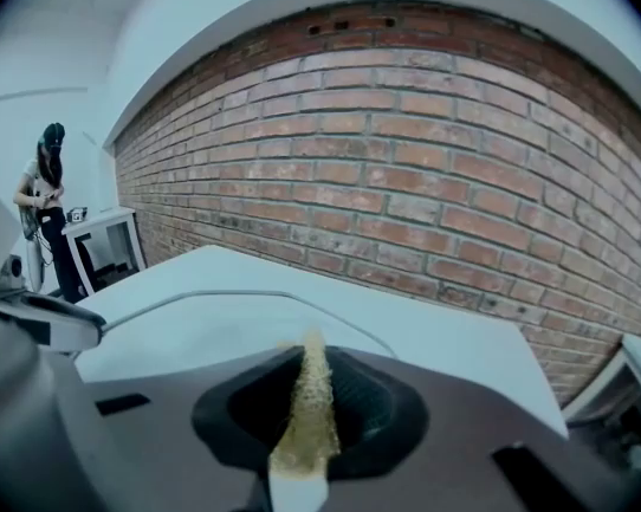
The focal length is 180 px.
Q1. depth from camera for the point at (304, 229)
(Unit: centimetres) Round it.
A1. Around 48 cm.

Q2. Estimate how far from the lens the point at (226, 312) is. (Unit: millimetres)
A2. 251 mm from the camera.

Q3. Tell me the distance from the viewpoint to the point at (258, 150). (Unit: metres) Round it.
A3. I'd estimate 0.45 m.

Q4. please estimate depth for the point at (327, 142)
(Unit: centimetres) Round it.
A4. Roughly 38 cm from the viewpoint.

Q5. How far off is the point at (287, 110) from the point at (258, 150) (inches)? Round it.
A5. The distance is about 5 in.

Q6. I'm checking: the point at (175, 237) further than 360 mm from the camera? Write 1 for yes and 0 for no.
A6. 1

